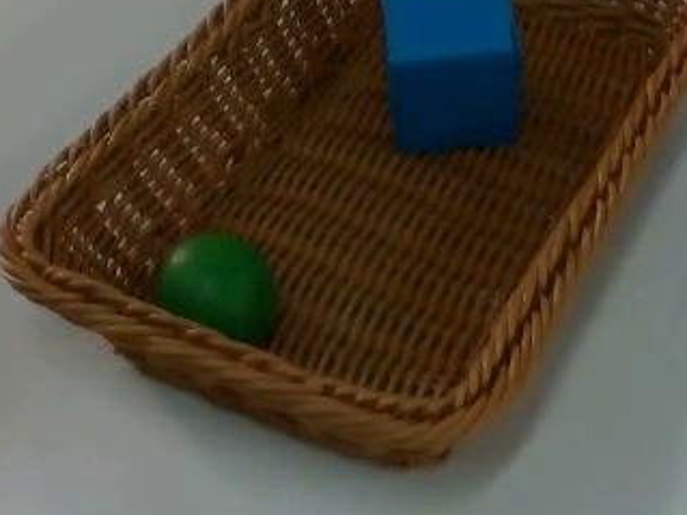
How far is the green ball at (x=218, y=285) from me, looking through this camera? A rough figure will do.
About 45cm.
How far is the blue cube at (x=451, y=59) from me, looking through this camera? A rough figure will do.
About 50cm.
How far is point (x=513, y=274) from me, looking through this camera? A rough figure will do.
About 49cm.
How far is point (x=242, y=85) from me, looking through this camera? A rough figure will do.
About 54cm.
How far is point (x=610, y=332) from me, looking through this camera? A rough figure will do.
About 49cm.
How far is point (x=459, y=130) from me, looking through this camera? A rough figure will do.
About 53cm.
